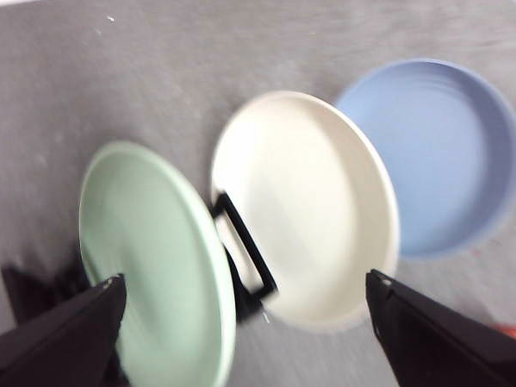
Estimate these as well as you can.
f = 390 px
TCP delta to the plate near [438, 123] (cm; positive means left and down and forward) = [-19, -1, 29]
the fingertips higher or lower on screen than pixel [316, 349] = higher
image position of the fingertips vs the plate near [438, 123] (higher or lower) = lower
